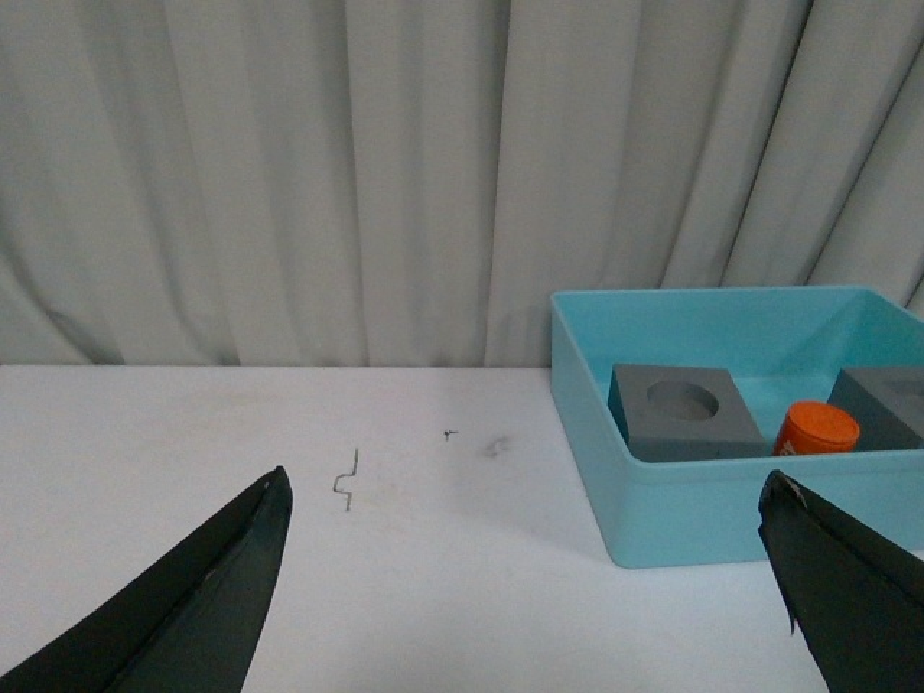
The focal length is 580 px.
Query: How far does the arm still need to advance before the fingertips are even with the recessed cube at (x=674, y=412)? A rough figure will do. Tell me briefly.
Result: 264 millimeters more.
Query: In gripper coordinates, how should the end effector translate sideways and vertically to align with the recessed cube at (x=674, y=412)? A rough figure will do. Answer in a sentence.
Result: The gripper should go 147 millimeters to the right and 176 millimeters down.
